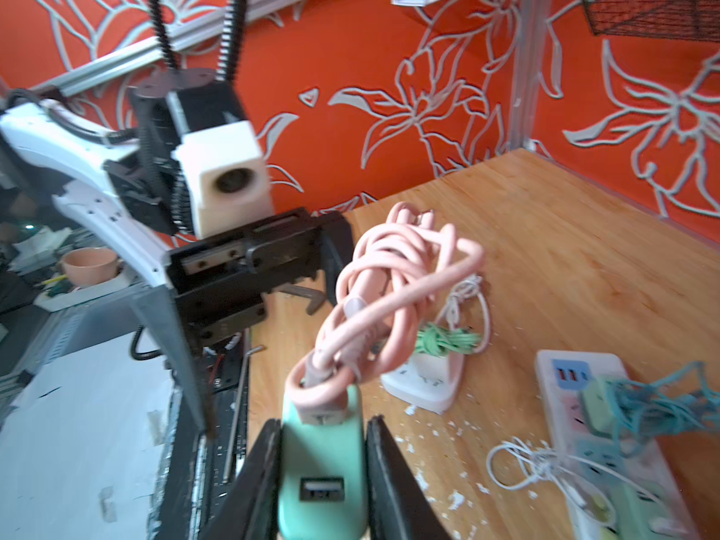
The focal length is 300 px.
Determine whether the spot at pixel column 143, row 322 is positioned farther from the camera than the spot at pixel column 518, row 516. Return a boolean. False
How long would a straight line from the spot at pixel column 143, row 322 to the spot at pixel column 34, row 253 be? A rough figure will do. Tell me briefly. Straight line: 131 centimetres.
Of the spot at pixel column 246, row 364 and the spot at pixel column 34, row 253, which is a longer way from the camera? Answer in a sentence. That's the spot at pixel column 34, row 253.
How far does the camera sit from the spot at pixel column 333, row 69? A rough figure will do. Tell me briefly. Around 62 centimetres.
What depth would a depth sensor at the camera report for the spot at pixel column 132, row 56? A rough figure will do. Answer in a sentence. It's about 50 centimetres away.
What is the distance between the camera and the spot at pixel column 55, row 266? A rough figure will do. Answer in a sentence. I'd estimate 98 centimetres.
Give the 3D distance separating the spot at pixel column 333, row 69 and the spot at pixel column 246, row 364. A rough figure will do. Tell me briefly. Roughly 57 centimetres.
